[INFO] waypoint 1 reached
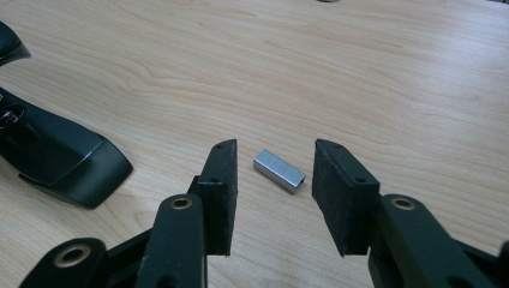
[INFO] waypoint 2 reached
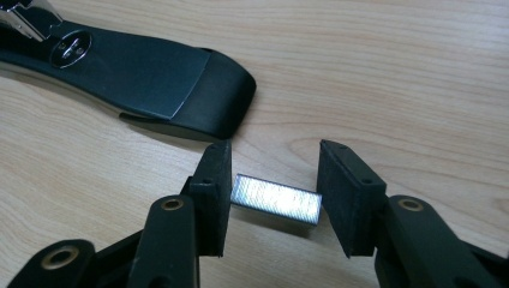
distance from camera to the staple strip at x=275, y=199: 8.7 cm
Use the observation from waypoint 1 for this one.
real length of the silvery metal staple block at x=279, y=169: 3.5 cm
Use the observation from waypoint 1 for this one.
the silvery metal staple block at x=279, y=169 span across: 1.5 cm
